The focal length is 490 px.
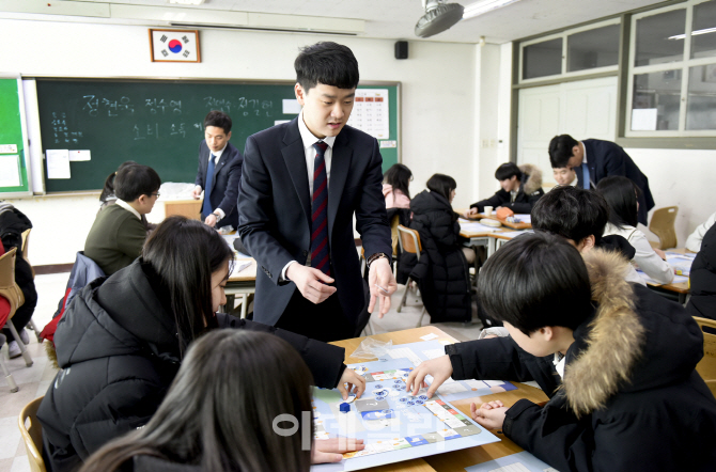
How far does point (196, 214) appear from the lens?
176 inches

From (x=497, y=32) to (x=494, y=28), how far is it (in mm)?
256

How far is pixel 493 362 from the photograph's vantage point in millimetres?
1293

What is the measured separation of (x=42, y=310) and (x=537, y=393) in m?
4.37

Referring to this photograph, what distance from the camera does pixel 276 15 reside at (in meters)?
5.25

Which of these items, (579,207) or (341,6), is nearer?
(579,207)

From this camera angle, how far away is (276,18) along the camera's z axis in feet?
17.3

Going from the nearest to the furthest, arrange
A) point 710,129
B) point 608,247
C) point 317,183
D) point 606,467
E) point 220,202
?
point 606,467 < point 317,183 < point 608,247 < point 220,202 < point 710,129

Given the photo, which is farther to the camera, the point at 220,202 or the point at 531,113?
the point at 531,113

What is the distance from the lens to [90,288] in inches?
42.9

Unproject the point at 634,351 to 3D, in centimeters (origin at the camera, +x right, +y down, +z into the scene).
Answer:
(46, 19, 83)

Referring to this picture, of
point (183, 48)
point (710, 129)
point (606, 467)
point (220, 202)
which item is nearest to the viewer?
point (606, 467)

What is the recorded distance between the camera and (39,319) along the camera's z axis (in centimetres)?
404

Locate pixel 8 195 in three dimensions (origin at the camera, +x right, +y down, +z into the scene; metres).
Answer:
(-3.54, -0.41, 5.01)

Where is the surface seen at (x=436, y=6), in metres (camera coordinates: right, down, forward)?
(0.62, -1.80, 3.89)

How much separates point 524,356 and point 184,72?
5.22m

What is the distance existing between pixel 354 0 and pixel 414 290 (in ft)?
9.32

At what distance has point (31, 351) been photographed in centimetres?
346

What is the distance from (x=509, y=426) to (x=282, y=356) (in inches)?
25.6

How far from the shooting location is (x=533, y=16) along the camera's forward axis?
5.35 m

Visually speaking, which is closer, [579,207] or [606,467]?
[606,467]

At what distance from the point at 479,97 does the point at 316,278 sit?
20.1ft

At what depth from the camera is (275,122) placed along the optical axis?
19.4ft
